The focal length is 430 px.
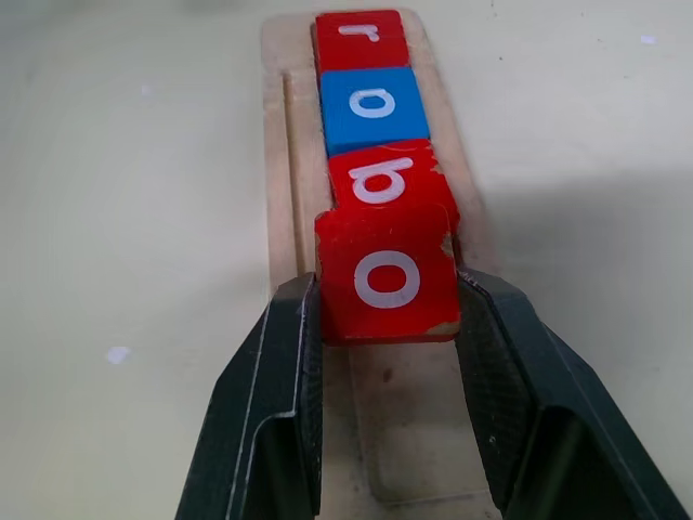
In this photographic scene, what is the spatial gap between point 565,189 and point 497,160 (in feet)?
0.071

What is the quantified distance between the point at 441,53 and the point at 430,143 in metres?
0.050

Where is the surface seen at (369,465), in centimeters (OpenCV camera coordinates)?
(0.6, 4.5, 9.3)

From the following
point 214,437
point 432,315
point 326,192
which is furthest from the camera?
point 326,192

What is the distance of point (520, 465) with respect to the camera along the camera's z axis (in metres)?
0.063

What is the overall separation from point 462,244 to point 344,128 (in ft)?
0.162

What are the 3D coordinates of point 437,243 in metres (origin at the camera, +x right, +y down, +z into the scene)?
(0.022, -0.004, 0.095)

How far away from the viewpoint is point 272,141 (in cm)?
13.5

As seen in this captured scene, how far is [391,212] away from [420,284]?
18 mm

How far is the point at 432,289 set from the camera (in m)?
0.092

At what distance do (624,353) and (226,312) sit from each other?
10.1 cm

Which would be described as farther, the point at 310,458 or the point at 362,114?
the point at 362,114

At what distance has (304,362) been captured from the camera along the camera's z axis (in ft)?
0.219

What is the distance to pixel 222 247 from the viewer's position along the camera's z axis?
12.1 cm

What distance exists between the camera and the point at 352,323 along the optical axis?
0.091m

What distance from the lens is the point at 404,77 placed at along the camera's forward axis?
0.139 m

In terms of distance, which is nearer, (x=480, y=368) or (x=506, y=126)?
(x=480, y=368)

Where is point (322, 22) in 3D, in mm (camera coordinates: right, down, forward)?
(-7, -85, 153)

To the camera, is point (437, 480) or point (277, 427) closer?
point (277, 427)

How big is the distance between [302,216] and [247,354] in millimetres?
61

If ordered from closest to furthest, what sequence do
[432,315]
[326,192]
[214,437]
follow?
[214,437] < [432,315] < [326,192]

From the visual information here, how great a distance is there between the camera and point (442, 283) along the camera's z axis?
3.62 inches

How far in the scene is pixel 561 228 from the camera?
4.76 inches
